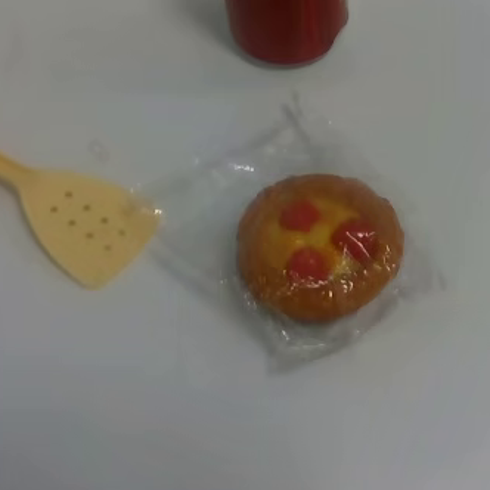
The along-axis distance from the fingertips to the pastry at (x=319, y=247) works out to 24.5 centimeters.
